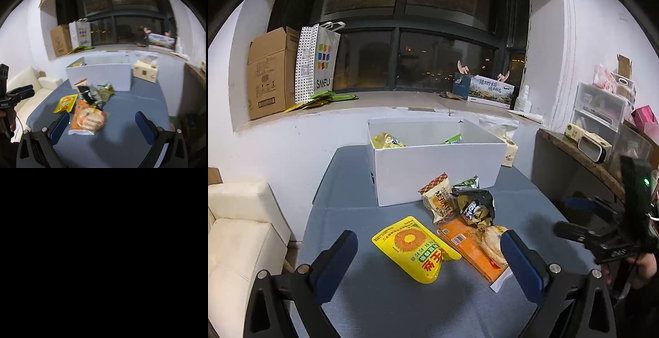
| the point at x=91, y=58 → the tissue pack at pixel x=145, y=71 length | 32cm. |
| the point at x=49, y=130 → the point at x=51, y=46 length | 108cm. |
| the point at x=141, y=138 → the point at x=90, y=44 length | 117cm. |
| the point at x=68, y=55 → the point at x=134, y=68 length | 59cm. |
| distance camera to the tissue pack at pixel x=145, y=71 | 33cm. |
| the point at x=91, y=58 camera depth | 47cm. |
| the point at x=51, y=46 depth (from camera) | 75cm. |
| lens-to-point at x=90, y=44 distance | 100cm. |
